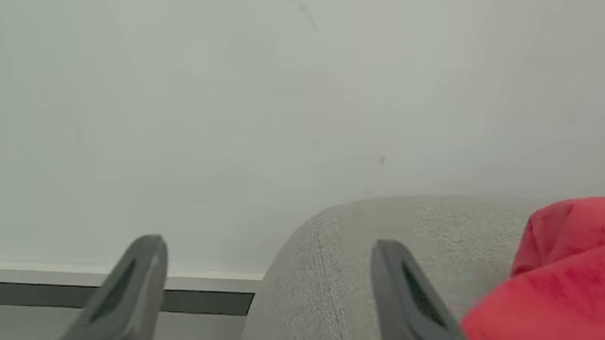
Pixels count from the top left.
does the spot at (414, 317) exceed 0.2 m in distance from the camera
Yes or no?
No.
Measure the pale wall at pixel (235, 9) to the spot at (414, 317), straight line. Round it. Answer in a sentence.
The Euclidean distance from the pale wall at pixel (235, 9) to the spot at (414, 317) measures 0.50 m.
Quick one: depth of the spot at (175, 65)? Round it. Answer in a sentence.
Looking through the camera, the spot at (175, 65) is about 0.56 m away.
Which of these two is further from the camera: the spot at (16, 48), the spot at (524, 246)? Answer in a sentence.
Measured from the camera, the farther of the spot at (16, 48) and the spot at (524, 246) is the spot at (16, 48).
